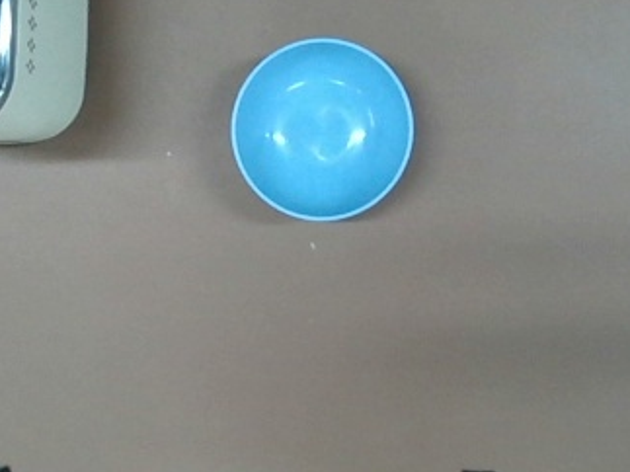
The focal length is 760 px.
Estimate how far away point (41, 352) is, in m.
0.636
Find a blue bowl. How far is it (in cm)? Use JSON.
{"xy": [322, 110], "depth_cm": 59.3}
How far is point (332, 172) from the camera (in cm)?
59.8
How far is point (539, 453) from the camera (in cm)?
63.7
